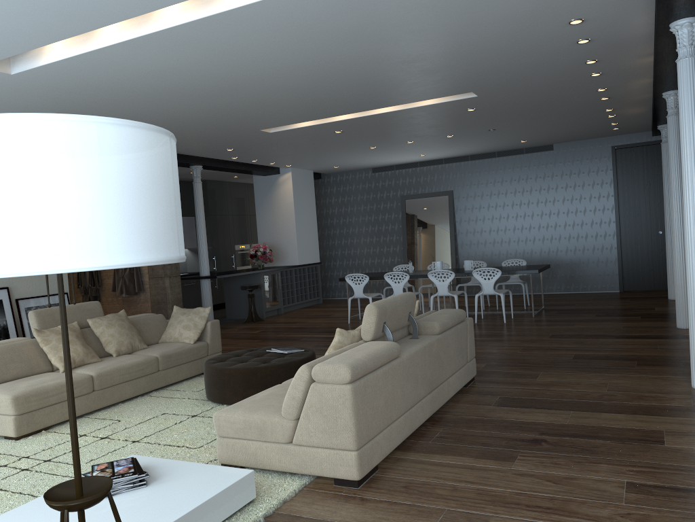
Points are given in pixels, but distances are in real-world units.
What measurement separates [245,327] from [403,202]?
495 centimetres

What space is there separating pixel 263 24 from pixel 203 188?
974 cm

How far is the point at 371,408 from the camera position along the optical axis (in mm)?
3516

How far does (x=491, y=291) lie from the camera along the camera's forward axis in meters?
8.93

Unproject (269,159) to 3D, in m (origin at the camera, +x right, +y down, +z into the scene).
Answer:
(-1.45, -1.90, 11.26)

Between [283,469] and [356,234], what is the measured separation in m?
10.7

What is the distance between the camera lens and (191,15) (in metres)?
4.22

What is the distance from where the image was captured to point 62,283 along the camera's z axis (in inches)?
67.2

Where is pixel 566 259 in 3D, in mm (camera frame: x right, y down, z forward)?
(4390, -20, 12071)

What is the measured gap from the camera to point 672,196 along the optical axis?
7.40 m

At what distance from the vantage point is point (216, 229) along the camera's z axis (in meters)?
13.9

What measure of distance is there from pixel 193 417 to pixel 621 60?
17.6 feet

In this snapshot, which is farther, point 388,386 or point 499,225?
point 499,225

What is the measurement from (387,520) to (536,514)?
722 millimetres

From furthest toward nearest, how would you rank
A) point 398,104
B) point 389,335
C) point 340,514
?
point 398,104
point 389,335
point 340,514

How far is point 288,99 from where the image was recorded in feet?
22.0

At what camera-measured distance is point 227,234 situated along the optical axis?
1428cm

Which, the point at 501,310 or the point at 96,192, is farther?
the point at 501,310

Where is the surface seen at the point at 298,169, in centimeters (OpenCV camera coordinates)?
(-106, -196, 1294)

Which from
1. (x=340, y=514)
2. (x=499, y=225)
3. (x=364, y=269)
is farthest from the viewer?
(x=364, y=269)

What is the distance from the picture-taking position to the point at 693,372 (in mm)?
4816

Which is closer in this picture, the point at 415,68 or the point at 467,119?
the point at 415,68

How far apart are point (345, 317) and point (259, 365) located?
5.70m
